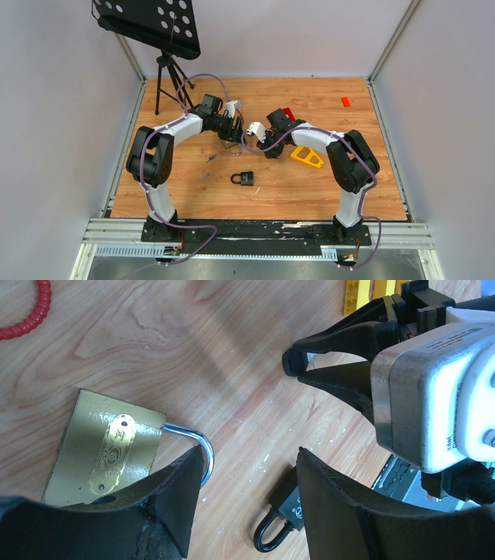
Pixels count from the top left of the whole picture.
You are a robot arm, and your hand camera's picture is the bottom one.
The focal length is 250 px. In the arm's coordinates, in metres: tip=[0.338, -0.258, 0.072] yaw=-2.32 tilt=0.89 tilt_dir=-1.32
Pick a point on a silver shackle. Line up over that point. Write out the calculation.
Silver shackle: at (200, 438)
Spot straight below the gripper: (205, 431)
Error right in the picture ~ -0.008 m
Error up in the picture ~ -0.002 m
Picture right, in the arm's axes = (cos(yaw), sin(yaw)) = (cos(-2.32), sin(-2.32)) = (-0.681, -0.732)
Picture up, in the arm's axes = (-sin(yaw), cos(yaw)) = (0.732, -0.681)
Move = error right * picture right + error up * picture up = -0.008 * (-0.681, -0.732) + (-0.002) * (0.732, -0.681) = (0.004, 0.007) m
Target = tip + move = (0.338, -0.258) + (0.004, 0.007) = (0.342, -0.251) m
Distance to move = sqrt(0.004**2 + 0.007**2) = 0.008 m
Lined up to begin with (within 0.02 m)? 0.008 < 0.02, so yes
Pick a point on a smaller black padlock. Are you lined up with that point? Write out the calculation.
Smaller black padlock: at (286, 501)
Spot straight below the gripper: (205, 431)
Error right in the picture ~ 0.076 m
Error up in the picture ~ -0.074 m
Picture right, in the arm's axes = (cos(yaw), sin(yaw)) = (cos(-2.32), sin(-2.32)) = (-0.681, -0.732)
Picture up, in the arm's axes = (-sin(yaw), cos(yaw)) = (0.732, -0.681)
Move = error right * picture right + error up * picture up = 0.076 * (-0.681, -0.732) + (-0.074) * (0.732, -0.681) = (-0.106, -0.005) m
Target = tip + move = (0.338, -0.258) + (-0.106, -0.005) = (0.232, -0.263) m
Distance to move = sqrt((-0.106)**2 + (-0.005)**2) = 0.106 m
Lined up (within 0.02 m)? 0.106 >= 0.02, so no
